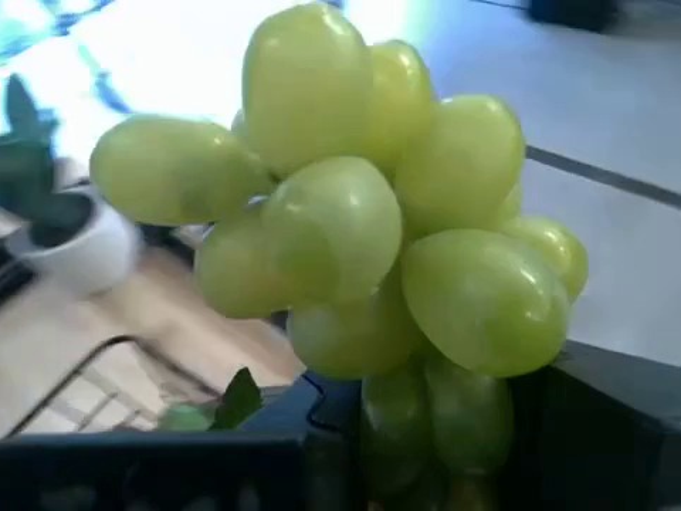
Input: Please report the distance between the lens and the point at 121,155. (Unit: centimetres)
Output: Approximately 7.2 centimetres.
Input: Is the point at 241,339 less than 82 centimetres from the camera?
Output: Yep.
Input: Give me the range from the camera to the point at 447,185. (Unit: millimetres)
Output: Approximately 70 millimetres.
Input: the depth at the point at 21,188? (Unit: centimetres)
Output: Approximately 42.8 centimetres.
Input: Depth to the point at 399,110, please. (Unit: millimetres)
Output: Approximately 69 millimetres.
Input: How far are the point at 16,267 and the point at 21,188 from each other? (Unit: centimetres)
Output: Approximately 18.6 centimetres.
